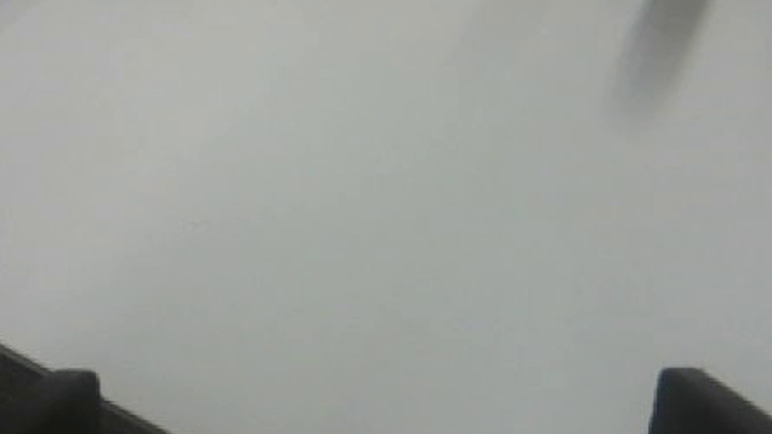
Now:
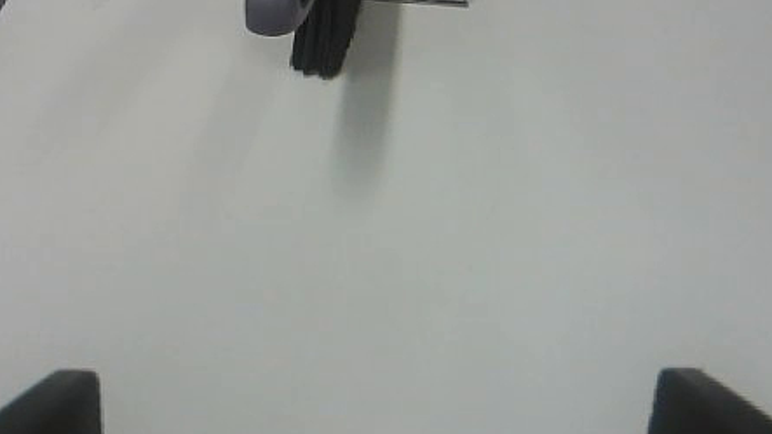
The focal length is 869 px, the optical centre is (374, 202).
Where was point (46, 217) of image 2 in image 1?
[317, 51]
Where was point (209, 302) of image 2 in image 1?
[454, 184]
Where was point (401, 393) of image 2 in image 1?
[630, 340]
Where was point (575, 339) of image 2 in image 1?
out of view
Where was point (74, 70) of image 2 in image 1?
out of view
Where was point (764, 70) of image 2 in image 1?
out of view
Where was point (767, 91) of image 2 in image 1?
out of view
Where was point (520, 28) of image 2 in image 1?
out of view
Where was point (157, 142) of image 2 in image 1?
[441, 0]
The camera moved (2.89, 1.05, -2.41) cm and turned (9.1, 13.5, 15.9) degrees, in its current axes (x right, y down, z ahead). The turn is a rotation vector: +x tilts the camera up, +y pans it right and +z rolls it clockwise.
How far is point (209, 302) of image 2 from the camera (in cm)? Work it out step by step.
In image 1: (454, 184)
Lens distortion: small
Without the rotation = (454, 184) rotated by (-9.1, -13.5, -15.9) degrees = (261, 329)
Shift in x = 261 - 209 = 52 px
Pixels from centre = 261 - 374 = -113 px
Depth = (focal length * move right - pixels from centre * move ahead) / shift = (869 * 2.89 - (-113) * (-2.41)) / 52 = (2511.41 - 272.33) / 52 = 2239.08 / 52 = 43.1 cm
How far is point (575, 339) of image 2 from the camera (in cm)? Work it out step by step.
In image 1: out of view, so can't triangulate
Estimated depth ≈ 42.9 cm
